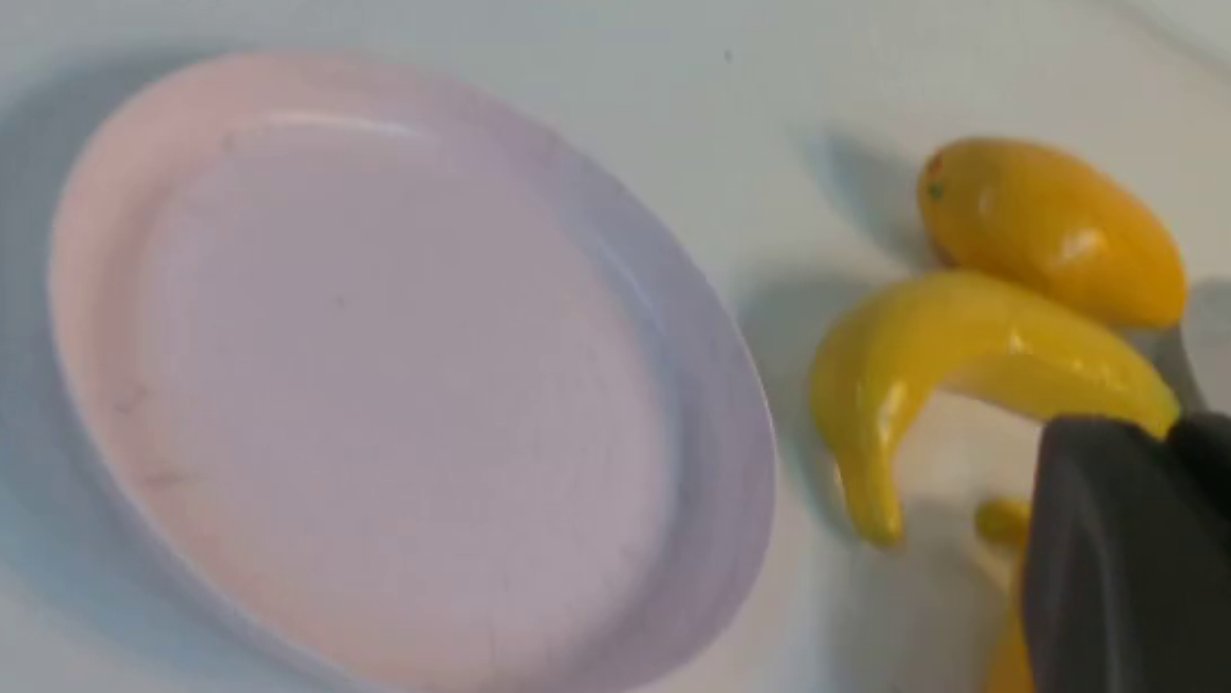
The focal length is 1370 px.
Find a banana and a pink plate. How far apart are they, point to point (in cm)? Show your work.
Banana: pixel (952, 357), depth ≈ 42.1 cm
Pink plate: pixel (396, 369), depth ≈ 33.8 cm
Offset in the image plane ≈ 15.6 cm
Depth offset = 42.1 - 33.8 = 8.3 cm
Distance = √(offset in the image plane² + depth offset²) = √(15.6² + 8.3²) = 17.7 cm
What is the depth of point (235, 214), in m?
0.34
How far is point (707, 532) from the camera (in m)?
0.35
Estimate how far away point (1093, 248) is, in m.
0.49
